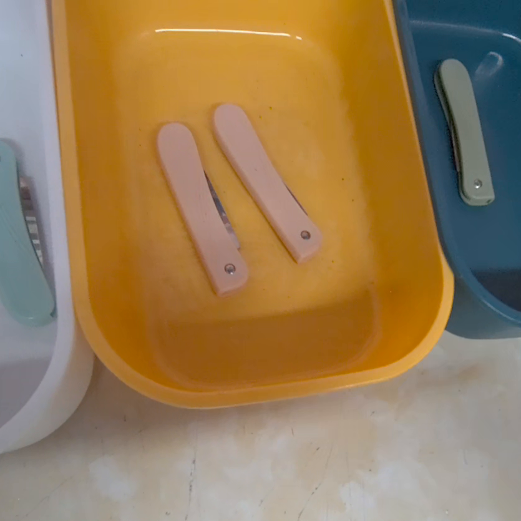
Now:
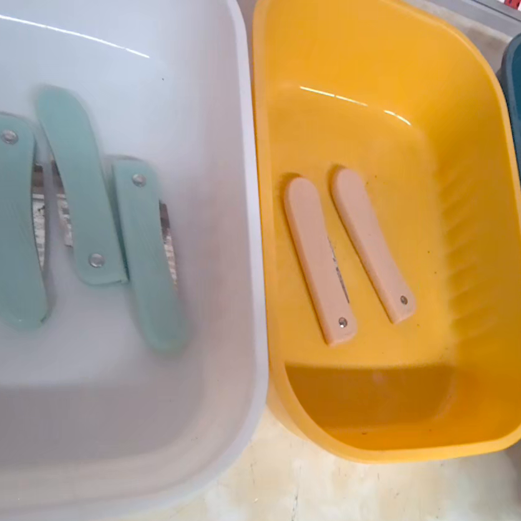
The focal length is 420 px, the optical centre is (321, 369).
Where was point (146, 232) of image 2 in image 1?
[2, 209]
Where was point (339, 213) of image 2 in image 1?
[224, 155]
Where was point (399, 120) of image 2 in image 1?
[296, 40]
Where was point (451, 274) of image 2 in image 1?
[367, 198]
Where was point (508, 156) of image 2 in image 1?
[392, 40]
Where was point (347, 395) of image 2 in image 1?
[246, 347]
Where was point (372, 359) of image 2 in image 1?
[275, 305]
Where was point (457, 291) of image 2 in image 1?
[373, 215]
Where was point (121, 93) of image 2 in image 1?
out of view
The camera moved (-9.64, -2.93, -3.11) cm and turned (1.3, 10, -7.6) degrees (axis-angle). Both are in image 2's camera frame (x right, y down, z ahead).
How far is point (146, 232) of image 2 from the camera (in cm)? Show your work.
In image 1: (2, 209)
Lens distortion: small, but non-square pixels can throw off triangulation
Depth by eye ~ 21.6 cm
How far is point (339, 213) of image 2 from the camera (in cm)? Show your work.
In image 1: (224, 155)
Lens distortion: small, but non-square pixels can throw off triangulation
Depth by eye ~ 27.3 cm
